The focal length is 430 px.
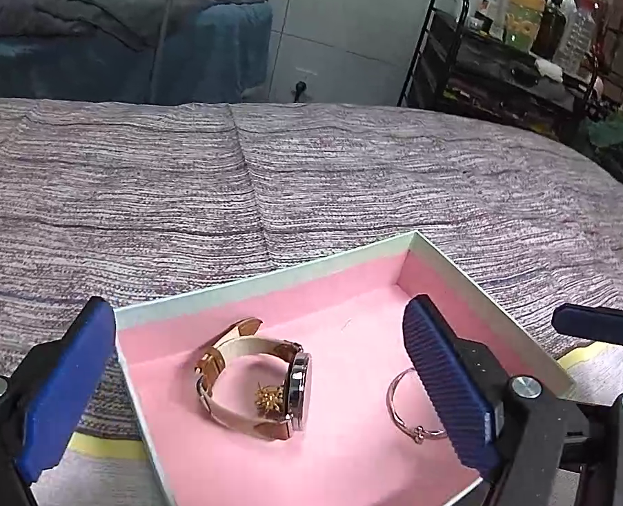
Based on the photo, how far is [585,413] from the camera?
0.076 metres

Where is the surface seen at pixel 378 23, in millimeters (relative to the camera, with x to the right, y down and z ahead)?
(242, -742, 1246)

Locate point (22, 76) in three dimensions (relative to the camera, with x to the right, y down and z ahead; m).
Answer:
(-0.696, -0.406, 0.785)

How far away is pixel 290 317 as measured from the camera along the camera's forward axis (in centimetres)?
25.8

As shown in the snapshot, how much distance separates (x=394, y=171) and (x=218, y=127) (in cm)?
19.4

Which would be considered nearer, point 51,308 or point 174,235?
point 51,308

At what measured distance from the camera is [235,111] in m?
0.472

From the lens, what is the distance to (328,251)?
32.0 cm

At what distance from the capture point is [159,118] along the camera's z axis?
1.389 feet

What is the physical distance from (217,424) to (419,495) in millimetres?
110

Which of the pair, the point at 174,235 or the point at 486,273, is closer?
the point at 174,235

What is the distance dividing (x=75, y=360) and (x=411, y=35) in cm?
143.0

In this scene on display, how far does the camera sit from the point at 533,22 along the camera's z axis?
2.298 ft

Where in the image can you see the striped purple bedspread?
(52,188)

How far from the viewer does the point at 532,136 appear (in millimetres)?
579

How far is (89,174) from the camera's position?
1.061 feet

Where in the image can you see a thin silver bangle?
(403, 405)

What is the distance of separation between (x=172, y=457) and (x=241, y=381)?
2.29 inches

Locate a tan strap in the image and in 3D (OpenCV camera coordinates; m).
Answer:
(242, 418), at (-0.030, 0.079, 0.188)

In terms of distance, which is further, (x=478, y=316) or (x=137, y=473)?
(x=478, y=316)
